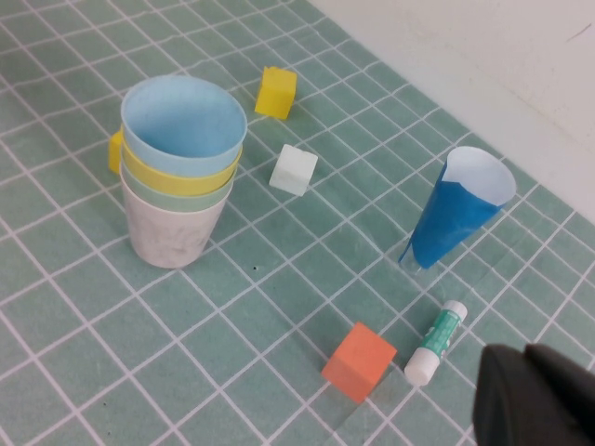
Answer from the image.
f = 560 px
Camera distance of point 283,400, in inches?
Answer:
approximately 16 in
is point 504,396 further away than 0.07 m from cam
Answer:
yep
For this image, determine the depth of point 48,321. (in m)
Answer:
approximately 0.39 m
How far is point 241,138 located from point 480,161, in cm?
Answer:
approximately 19 cm
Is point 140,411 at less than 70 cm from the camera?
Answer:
yep
